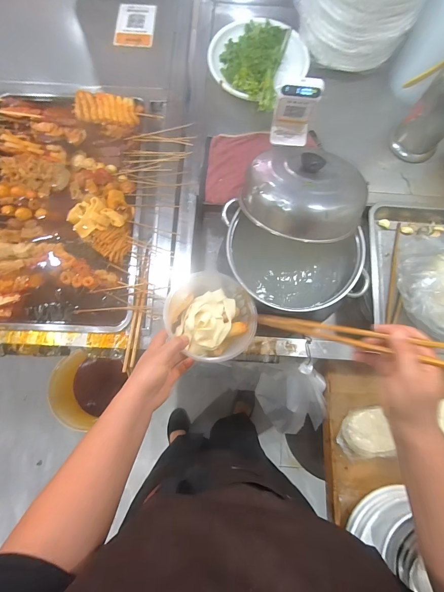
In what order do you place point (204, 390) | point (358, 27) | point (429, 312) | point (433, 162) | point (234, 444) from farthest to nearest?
point (204, 390) > point (234, 444) > point (433, 162) > point (358, 27) > point (429, 312)

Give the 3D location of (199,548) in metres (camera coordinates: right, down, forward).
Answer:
(-0.019, 0.218, 0.250)

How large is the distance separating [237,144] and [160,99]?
9.06 inches

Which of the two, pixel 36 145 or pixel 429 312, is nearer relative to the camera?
pixel 429 312

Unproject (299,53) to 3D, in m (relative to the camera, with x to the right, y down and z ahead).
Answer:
(0.196, -0.615, 0.737)

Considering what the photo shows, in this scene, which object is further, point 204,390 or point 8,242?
point 204,390

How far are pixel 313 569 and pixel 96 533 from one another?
248mm

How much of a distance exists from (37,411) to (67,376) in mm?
459

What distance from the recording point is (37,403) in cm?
137.6

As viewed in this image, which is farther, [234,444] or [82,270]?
[234,444]

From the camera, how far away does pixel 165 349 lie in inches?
17.97

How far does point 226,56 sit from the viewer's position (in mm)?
741

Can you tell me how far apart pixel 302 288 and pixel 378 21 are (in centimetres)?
58.1

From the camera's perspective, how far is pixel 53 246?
0.661m

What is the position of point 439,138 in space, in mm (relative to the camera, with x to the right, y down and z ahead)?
(496, -360, 662)

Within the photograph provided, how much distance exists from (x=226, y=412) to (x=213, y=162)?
3.392ft

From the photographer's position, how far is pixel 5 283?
0.638 m

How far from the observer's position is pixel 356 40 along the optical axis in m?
0.653

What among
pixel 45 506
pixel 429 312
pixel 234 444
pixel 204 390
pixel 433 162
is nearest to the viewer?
pixel 45 506

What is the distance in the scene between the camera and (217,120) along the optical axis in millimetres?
733

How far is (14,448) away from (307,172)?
1636 mm

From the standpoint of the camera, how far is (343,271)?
61.0cm

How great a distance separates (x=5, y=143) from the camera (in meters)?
0.702
